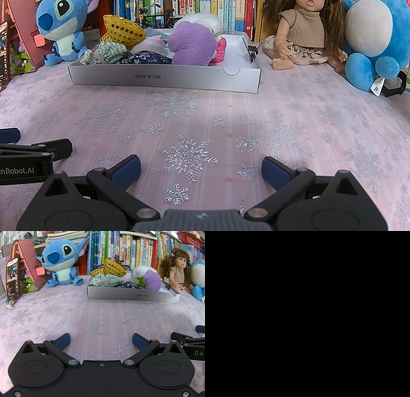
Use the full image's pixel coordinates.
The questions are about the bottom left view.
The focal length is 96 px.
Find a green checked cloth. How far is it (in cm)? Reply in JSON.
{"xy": [107, 280], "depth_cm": 26.5}
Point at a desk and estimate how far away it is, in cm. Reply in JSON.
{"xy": [97, 312], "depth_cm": 20.5}
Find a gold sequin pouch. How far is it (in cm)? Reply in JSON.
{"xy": [113, 268], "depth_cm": 26.5}
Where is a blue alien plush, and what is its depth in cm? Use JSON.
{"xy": [60, 263], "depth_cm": 26.8}
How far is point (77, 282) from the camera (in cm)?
32.5
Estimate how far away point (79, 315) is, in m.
0.198
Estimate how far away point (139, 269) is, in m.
0.307
